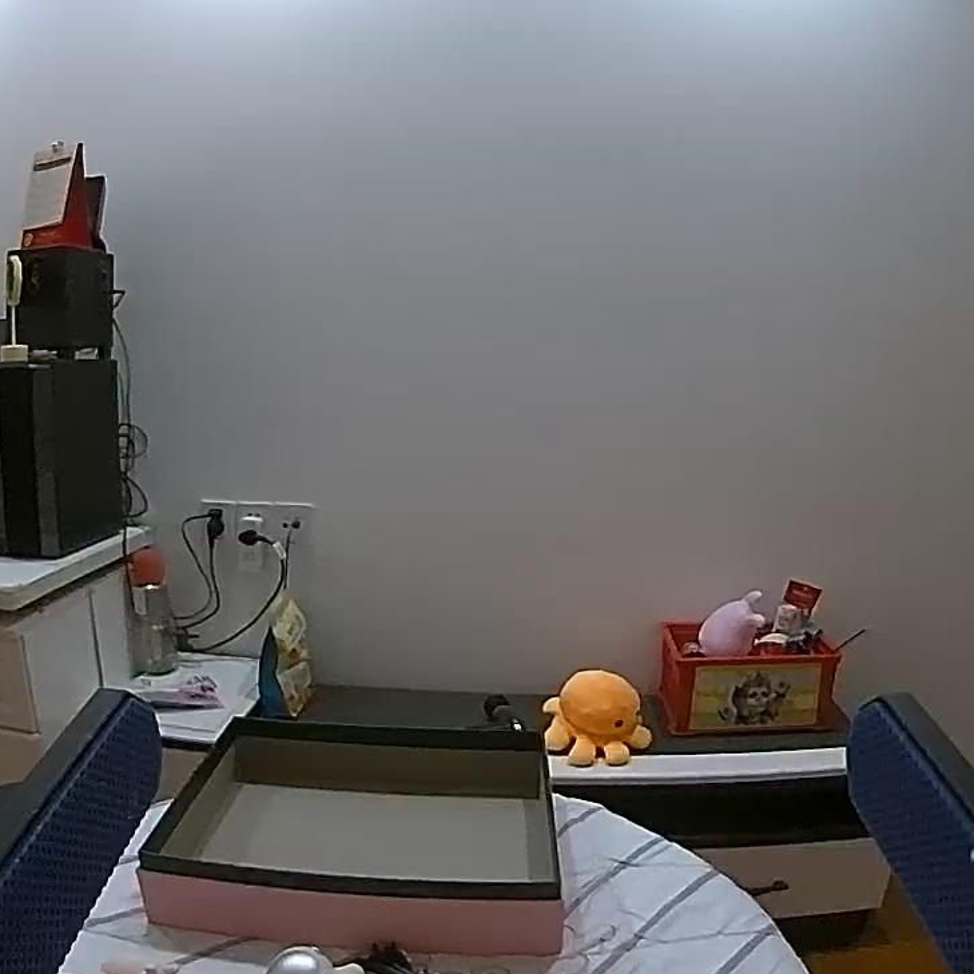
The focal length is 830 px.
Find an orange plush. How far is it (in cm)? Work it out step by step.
Location: (592, 710)
Edges: (551, 718), (640, 718)
Size in the image = 640 − 551 = 89 px
Physical size ≈ 16.1 cm
Distance = focal length × physical size / size in the image = 830 × 16.1 / 89 = 150.1 cm
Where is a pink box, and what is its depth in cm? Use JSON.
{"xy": [340, 837], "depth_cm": 60.6}
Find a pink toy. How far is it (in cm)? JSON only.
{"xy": [732, 625], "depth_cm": 151.4}
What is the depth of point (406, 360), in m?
1.647
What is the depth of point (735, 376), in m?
1.627
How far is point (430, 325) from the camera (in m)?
1.638
